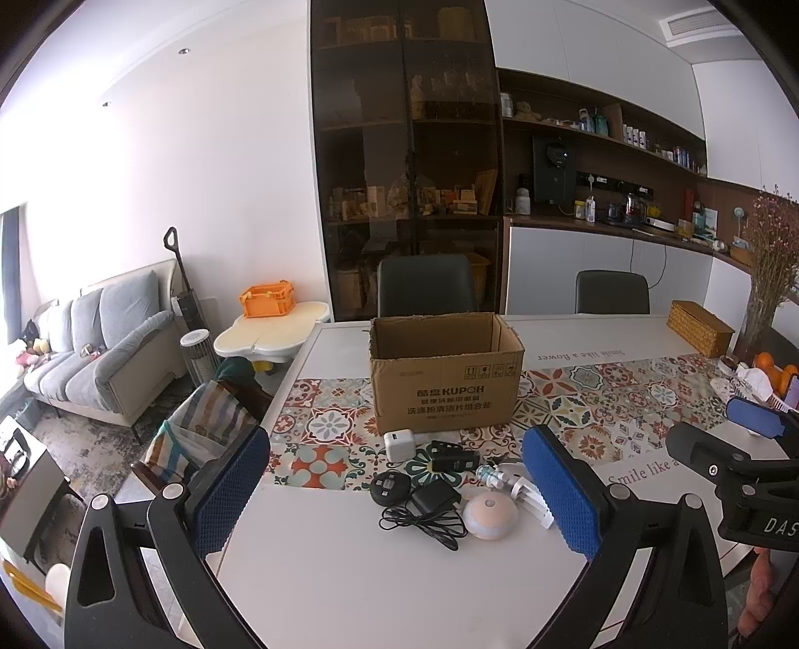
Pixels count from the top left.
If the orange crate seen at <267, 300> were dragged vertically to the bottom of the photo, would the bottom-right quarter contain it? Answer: No.
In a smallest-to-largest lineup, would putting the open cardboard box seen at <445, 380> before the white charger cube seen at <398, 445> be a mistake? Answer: Yes.
